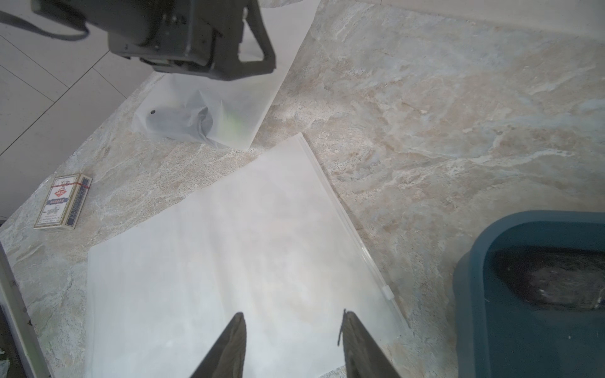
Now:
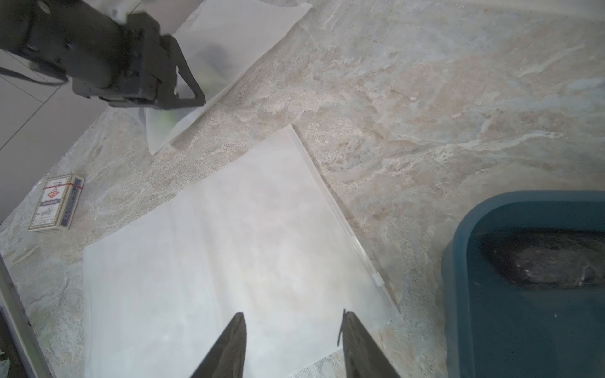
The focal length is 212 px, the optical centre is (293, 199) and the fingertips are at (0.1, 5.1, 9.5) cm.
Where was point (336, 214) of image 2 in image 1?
[346, 224]
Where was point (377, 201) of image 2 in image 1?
[387, 213]
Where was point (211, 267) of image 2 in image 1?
[217, 273]
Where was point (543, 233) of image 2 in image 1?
[558, 253]
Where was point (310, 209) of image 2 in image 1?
[319, 219]
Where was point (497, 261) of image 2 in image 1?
[510, 279]
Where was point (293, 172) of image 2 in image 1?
[303, 180]
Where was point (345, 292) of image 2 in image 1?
[353, 304]
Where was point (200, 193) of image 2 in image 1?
[208, 198]
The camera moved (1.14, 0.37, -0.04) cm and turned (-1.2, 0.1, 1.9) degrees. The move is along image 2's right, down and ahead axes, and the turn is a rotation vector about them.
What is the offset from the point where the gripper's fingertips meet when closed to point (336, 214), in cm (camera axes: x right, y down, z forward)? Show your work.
In image 1: (346, 224)
Lens distortion: small
Corrected for the turn = (346, 224) rotated by (1.2, -0.1, -1.9) degrees = (346, 218)
Disparity in x = 346 - 336 = 10 px
Pixels from centre = 346 - 293 = 53 px
Depth = (focal length · move right - pixels from centre · move ahead) / disparity = (212 · 1.14 - 53 · (-0.04)) / 10 = (241.68 - (-2.12)) / 10 = 243.8 / 10 = 24.4 cm
Right of the camera = (x - centre x) · depth / focal length = (336 - 293) · 24.4 / 212 = 4.9 cm
Down from the camera = (y - centre y) · depth / focal length = (214 - 199) · 24.4 / 212 = 1.7 cm
Offset = (right, down, depth) - fingertips = (4.9, 1.7, 24.4) - (0.1, 5.1, 9.5) = (4.8, -3.4, 14.9) cm
If I closed now, would that point be between the fingertips? no
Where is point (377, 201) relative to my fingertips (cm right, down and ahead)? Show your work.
In image 1: (387, 213)
Lens distortion: small
Corrected for the turn = (387, 213) rotated by (1.2, -0.1, -1.9) degrees = (387, 205)
Disparity in x = 387 - 377 = 10 px
Pixels from centre = 387 - 293 = 94 px
Depth = (focal length · move right - pixels from centre · move ahead) / disparity = (212 · 1.14 - 94 · (-0.04)) / 10 = (241.68 - (-3.76)) / 10 = 245.44 / 10 = 24.5 cm
Right of the camera = (x - centre x) · depth / focal length = (377 - 293) · 24.5 / 212 = 9.7 cm
Down from the camera = (y - centre y) · depth / focal length = (201 - 199) · 24.5 / 212 = 0.2 cm
Offset = (right, down, depth) - fingertips = (9.7, 0.2, 24.5) - (0.1, 5.1, 9.5) = (9.6, -4.9, 15.0) cm
If I closed now, would that point be between the fingertips? no
